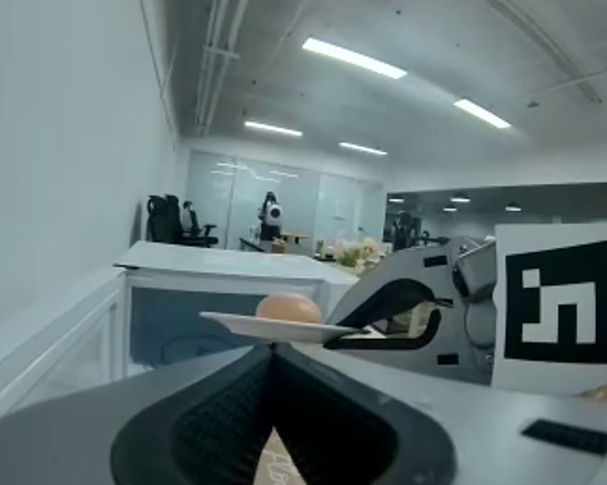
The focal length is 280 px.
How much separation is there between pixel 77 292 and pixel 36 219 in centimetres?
61.6

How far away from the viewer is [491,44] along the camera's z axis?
2831 mm

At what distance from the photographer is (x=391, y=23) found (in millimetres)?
2862

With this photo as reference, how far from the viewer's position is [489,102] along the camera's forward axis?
4277mm

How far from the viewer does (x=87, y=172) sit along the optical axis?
0.917m

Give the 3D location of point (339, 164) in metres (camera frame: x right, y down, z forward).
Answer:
(0.749, -1.579, 5.652)

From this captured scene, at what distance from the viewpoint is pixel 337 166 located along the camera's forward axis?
222.36 inches

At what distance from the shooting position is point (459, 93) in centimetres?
419.4

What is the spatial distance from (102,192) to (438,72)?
15.304 ft

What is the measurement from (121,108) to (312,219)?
4598 millimetres

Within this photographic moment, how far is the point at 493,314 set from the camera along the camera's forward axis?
153mm

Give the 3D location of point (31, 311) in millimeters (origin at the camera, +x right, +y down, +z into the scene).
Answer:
(-224, 65, 174)

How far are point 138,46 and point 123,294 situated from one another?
5.200 ft

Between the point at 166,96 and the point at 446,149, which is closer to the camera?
the point at 166,96

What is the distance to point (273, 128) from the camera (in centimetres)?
522.7

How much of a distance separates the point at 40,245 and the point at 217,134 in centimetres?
511.4

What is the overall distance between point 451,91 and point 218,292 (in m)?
5.301

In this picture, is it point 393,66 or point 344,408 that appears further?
point 393,66

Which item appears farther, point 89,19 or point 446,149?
point 446,149

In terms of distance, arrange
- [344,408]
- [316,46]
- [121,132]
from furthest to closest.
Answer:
1. [316,46]
2. [121,132]
3. [344,408]

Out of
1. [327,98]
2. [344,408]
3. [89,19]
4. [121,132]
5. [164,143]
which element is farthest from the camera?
[327,98]

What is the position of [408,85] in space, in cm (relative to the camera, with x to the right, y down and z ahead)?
(183.9, -258.6, 427.6)

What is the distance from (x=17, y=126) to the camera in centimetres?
41.7
